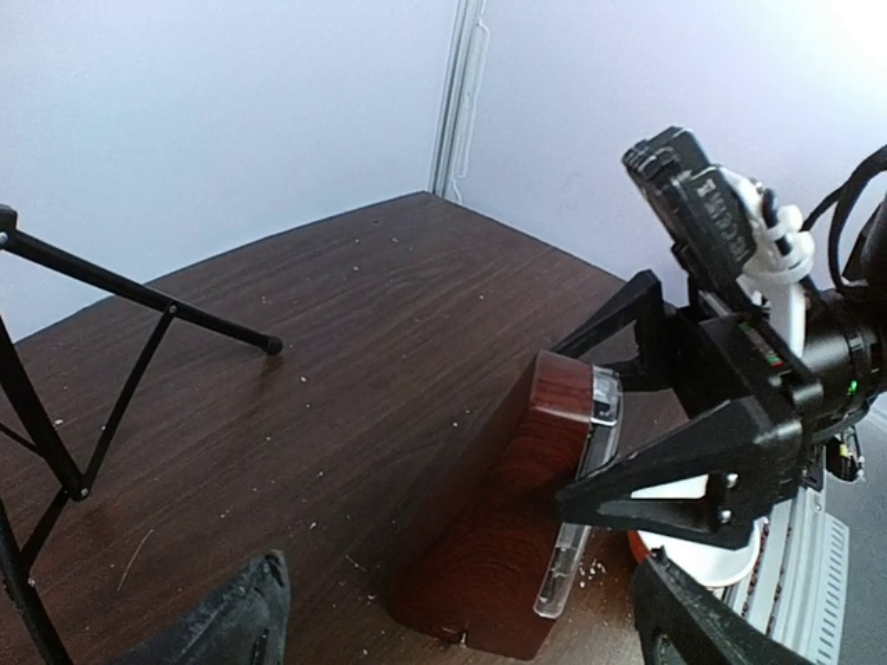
Q1. Does the thin black page-holder rod seen at 75,484 appear on the right-hand side relative to the gripper? Reply YES or NO.
A1. NO

Q2. What is the distance between the camera and the thin black page-holder rod seen at 75,484 in cm? Number only.
A2. 25.0

